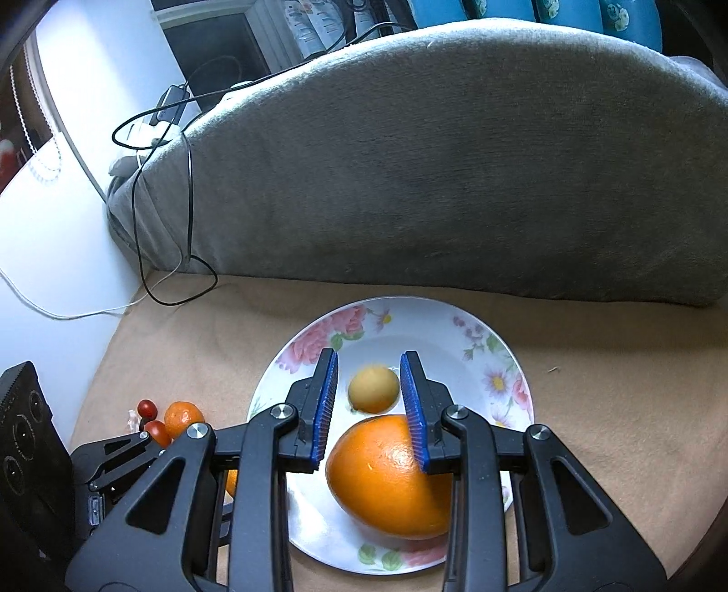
Ranking the large orange at x=387, y=473 and the small yellowish fruit at x=374, y=389 by depth, the farther comes out as the small yellowish fruit.
Comparing how far the grey cushion at x=455, y=159 and the plate at x=459, y=332 are from the camera, the nearer is the grey cushion.
Relative to the camera, the spot at x=139, y=213 sits at a depth of 30cm.
Comparing how far the spot at x=138, y=396 and the spot at x=452, y=365 are from the camera, the farther is the spot at x=138, y=396.
The distance from the camera to the spot at x=442, y=202 comes out to 16cm.
Measured in 3D, the distance from the spot at x=452, y=365 to the large orange at x=387, y=473 is 9cm.
From the viewpoint of this photo, the spot at x=169, y=183 is 23cm away.
